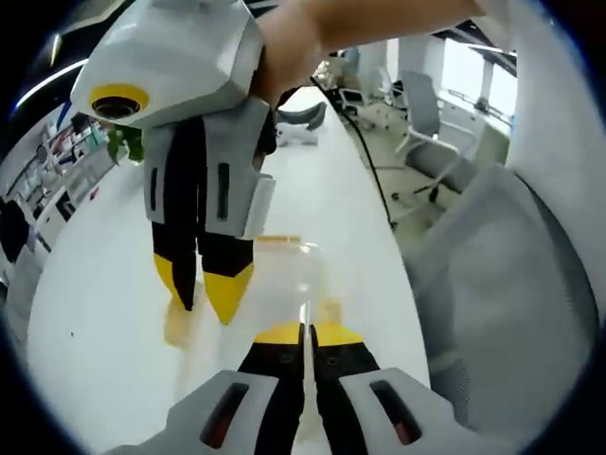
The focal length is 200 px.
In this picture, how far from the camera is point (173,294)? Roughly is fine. 12 cm
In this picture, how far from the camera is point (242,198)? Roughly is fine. 9 cm
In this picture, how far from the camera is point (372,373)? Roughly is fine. 5 cm
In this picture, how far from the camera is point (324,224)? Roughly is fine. 30 cm
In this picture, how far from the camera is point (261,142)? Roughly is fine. 9 cm
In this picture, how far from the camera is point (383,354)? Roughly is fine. 17 cm
